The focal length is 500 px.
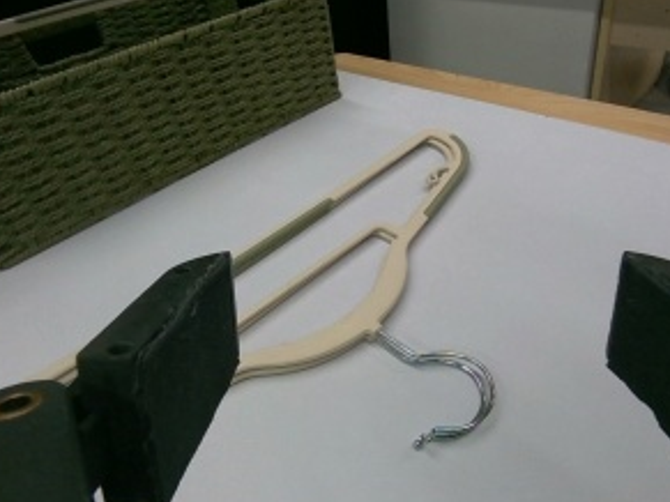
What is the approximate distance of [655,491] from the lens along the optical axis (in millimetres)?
195

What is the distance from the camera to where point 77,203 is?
42.9 centimetres

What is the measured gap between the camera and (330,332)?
29.2 cm

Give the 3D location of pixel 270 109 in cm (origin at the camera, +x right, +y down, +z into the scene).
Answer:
(-6.5, -14.5, 51.9)

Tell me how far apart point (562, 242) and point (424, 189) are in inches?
4.73

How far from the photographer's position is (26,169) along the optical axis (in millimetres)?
398

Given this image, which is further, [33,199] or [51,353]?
[33,199]

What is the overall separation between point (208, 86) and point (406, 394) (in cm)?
34.3

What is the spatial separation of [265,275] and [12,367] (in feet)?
0.537

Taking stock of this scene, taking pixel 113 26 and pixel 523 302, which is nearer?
pixel 523 302

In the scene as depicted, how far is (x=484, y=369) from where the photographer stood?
25.7cm

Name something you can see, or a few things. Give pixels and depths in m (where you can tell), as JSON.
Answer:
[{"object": "hanger", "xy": [387, 291]}, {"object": "basket", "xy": [109, 100], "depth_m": 0.417}]

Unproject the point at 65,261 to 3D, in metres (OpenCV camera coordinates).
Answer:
(-0.209, 0.008, 0.410)

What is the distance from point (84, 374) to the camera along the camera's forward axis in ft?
0.219

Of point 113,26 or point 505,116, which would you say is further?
point 113,26

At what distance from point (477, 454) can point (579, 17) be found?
1.449 meters

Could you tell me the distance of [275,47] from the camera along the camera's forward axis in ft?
1.627

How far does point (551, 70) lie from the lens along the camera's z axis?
1451 mm
